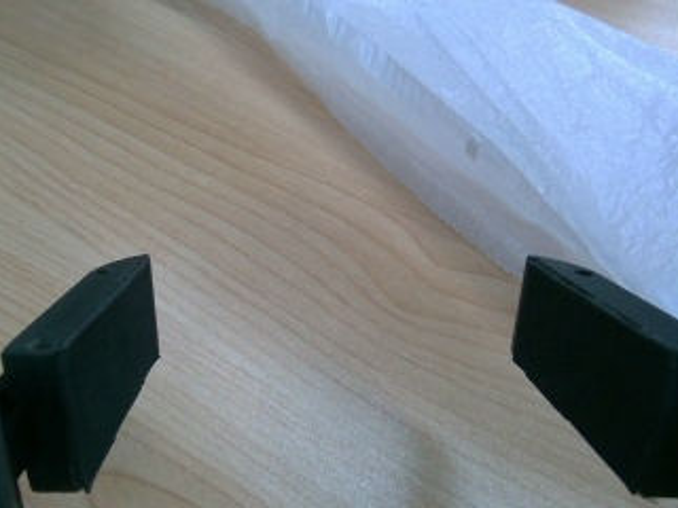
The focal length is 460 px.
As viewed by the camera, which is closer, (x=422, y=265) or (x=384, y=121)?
(x=422, y=265)

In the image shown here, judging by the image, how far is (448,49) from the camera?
0.913 ft

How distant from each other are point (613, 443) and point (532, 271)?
1.30 inches

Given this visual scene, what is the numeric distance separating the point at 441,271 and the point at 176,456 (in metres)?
0.10

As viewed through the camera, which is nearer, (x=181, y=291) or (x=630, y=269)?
(x=181, y=291)

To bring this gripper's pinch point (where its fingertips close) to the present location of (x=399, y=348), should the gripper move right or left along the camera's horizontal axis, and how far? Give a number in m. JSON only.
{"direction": "right", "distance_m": 0.021}

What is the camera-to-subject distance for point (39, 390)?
5.9cm

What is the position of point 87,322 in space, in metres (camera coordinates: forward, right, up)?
(0.066, -0.038, -0.010)

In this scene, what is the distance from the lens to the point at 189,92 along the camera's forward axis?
0.745ft

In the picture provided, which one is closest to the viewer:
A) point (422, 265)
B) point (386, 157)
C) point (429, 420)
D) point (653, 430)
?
point (653, 430)

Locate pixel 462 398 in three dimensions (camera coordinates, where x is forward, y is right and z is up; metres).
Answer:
(0.138, 0.036, -0.042)

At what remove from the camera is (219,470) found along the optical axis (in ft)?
0.38

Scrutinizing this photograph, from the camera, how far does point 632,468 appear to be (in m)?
0.07

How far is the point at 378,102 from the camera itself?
235 millimetres

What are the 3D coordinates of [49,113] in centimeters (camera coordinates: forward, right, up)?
(20.5, -13.8, 6.7)

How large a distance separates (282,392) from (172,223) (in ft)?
0.26

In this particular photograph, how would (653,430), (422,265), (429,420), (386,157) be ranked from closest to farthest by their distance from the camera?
(653,430), (429,420), (422,265), (386,157)

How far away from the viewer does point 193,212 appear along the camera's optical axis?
174 millimetres

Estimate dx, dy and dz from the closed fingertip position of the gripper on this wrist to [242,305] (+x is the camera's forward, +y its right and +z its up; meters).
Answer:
(0.037, -0.029, -0.011)

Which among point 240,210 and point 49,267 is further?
point 240,210

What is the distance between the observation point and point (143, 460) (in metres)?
0.12

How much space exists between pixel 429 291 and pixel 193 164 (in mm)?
110

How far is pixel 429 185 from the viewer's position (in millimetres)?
198

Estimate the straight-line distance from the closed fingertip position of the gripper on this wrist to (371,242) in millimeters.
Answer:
64

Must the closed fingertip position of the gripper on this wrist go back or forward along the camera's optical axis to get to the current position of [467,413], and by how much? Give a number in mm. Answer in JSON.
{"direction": "forward", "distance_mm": 23}

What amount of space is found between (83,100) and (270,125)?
0.308 feet

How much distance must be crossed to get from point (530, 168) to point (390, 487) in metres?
0.15
